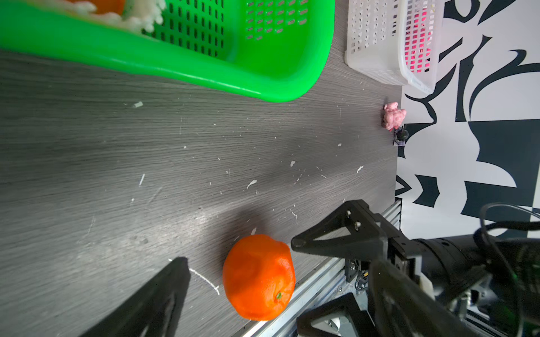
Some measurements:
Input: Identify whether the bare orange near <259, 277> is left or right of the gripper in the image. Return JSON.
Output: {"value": "left"}
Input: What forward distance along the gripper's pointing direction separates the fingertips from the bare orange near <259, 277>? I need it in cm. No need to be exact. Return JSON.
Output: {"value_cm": 5}
